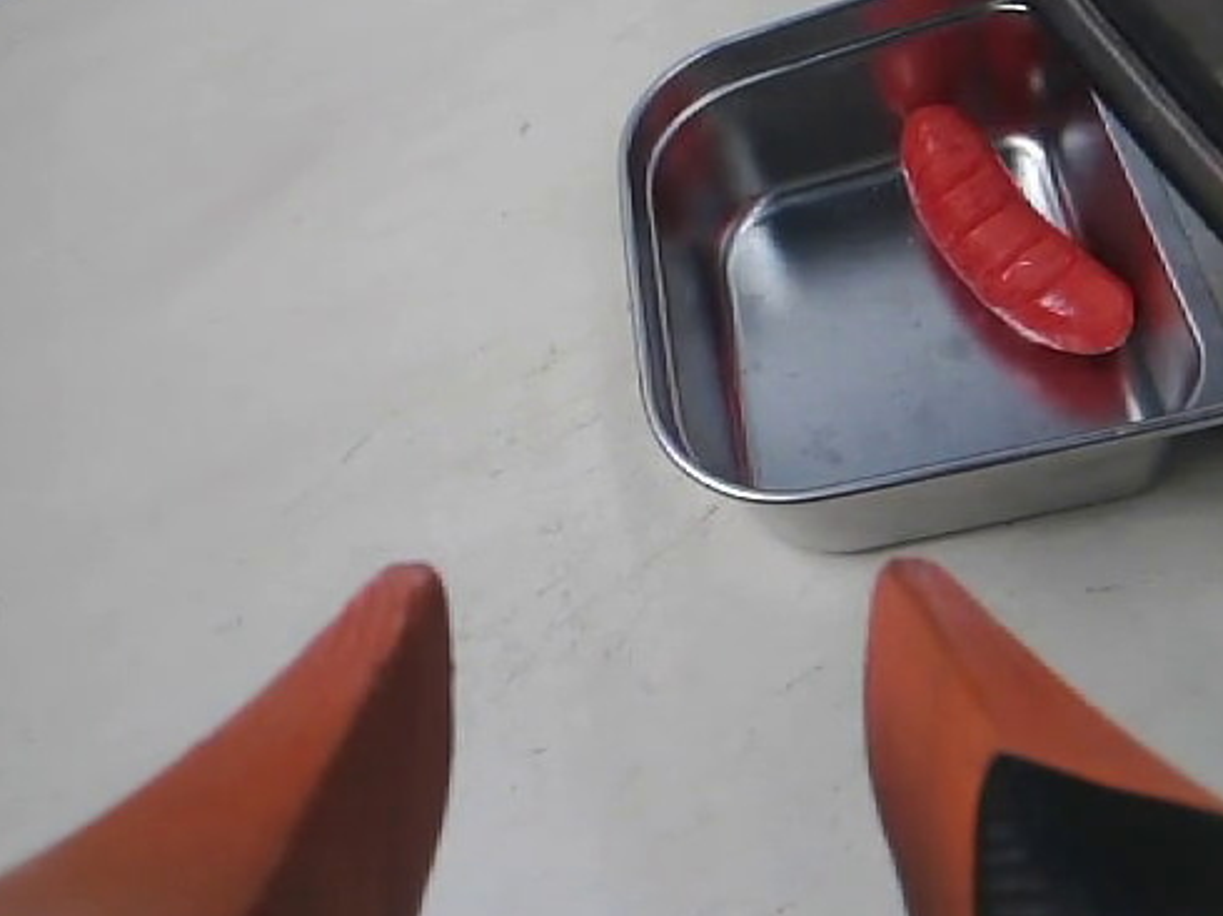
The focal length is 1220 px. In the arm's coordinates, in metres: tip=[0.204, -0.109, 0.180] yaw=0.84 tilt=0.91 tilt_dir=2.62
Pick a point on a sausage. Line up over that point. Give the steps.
Sausage: pixel (1014, 233)
Spot straight below the gripper: (877, 886)
Error right in the image ≈ 0.055 m
Error up in the image ≈ 0.158 m
Image right, in the arm's axes = (cos(yaw), sin(yaw)) = (cos(0.84), sin(0.84)) = (0.667, 0.745)
Image up, in the arm's axes = (-sin(yaw), cos(yaw)) = (-0.745, 0.667)
Move = error right * image right + error up * image up = 0.055 * (0.667, 0.745) + 0.158 * (-0.745, 0.667) = (-0.081, 0.146) m
New position = tip + move = (0.204, -0.109) + (-0.081, 0.146) = (0.123, 0.037) m
Length of the move = sqrt((-0.081)^2 + 0.146^2) = 0.167 m
Lined up before moving (within 0.02 m)? 0.167 >= 0.02, so no
